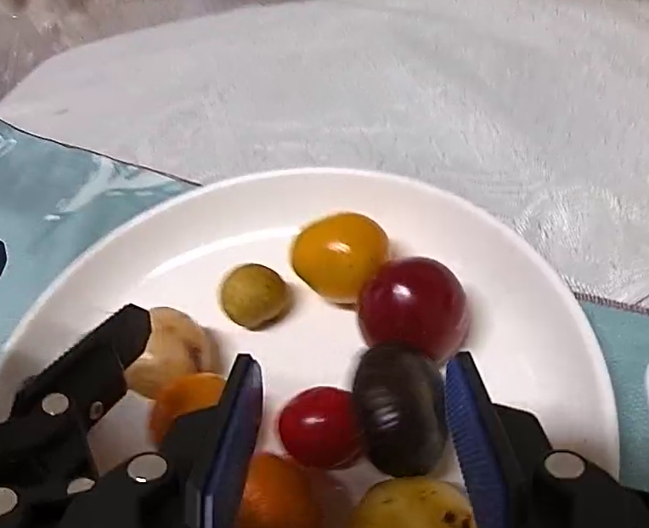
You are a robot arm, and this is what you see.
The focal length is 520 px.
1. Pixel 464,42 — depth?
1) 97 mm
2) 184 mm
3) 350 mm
3
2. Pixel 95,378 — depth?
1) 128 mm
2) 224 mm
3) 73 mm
1
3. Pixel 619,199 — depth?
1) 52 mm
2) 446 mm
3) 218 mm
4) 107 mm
3
